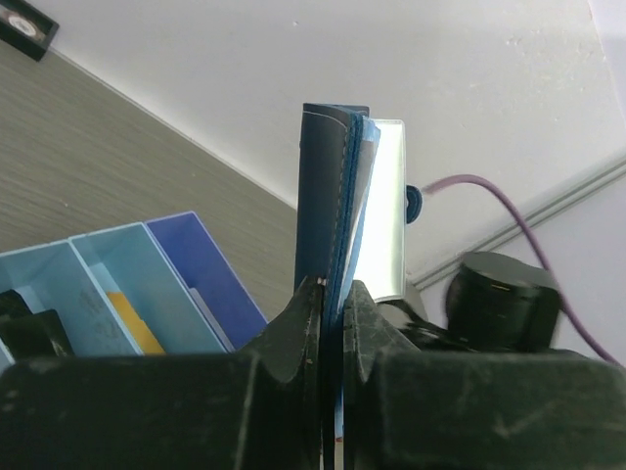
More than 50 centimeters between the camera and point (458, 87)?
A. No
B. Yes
B. Yes
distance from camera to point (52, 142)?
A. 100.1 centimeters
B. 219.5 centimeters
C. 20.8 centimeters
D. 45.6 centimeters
D. 45.6 centimeters
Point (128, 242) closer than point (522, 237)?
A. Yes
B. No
A. Yes
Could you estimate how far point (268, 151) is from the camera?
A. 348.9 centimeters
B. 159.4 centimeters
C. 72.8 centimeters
C. 72.8 centimeters
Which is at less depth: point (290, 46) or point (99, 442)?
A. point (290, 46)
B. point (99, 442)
B. point (99, 442)
